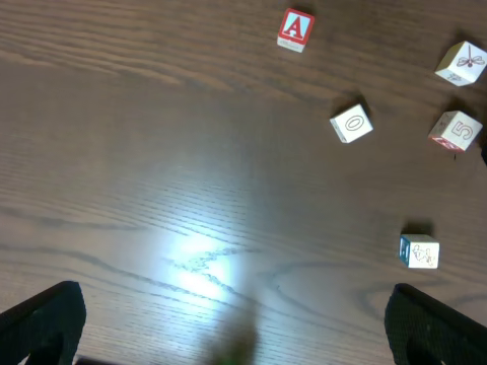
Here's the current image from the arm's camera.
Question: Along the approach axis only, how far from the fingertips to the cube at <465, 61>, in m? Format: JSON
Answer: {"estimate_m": 0.273}

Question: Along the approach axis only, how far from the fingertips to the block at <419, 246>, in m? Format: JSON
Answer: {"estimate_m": 0.217}

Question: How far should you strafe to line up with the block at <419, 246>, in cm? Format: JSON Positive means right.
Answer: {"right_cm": 20.3}

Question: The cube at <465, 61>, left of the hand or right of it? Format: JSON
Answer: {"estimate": "right"}

